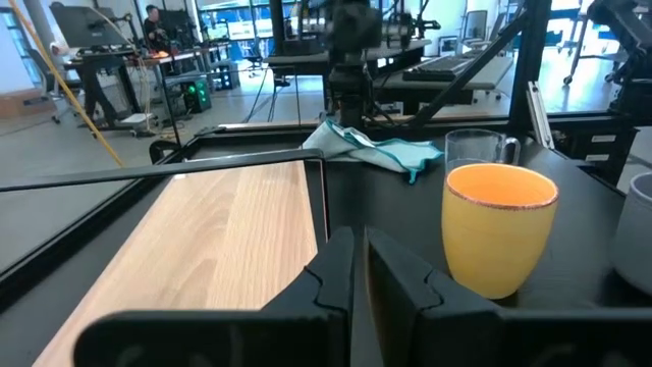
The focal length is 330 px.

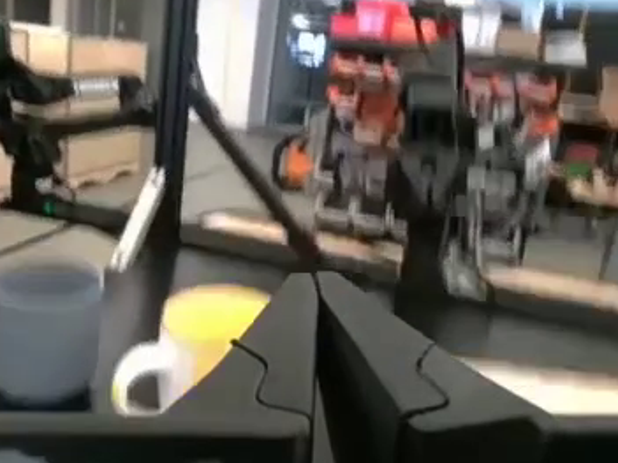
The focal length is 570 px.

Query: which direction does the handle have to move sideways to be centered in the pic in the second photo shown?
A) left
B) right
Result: B) right
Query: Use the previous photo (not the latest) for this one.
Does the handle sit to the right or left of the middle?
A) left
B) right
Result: B) right
